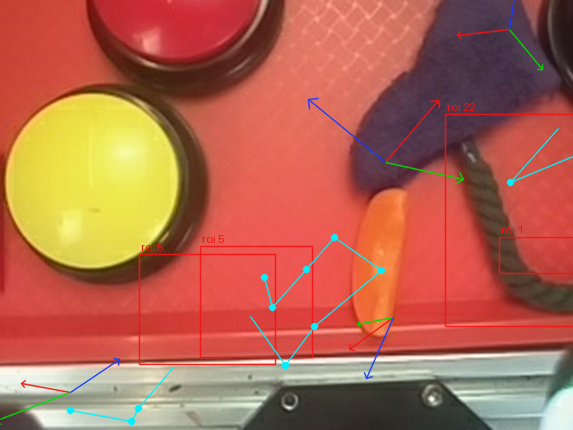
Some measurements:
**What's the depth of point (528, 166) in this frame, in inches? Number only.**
11.3

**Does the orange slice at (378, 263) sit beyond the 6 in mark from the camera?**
yes

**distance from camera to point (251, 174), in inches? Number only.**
11.4

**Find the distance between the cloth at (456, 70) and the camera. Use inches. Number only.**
10.7

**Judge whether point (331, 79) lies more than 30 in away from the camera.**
no

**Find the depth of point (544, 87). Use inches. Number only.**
10.7

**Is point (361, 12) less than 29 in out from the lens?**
yes

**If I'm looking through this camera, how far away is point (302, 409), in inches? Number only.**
10.5

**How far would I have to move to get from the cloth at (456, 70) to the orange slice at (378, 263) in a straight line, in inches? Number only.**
3.5

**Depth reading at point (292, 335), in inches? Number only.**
10.8

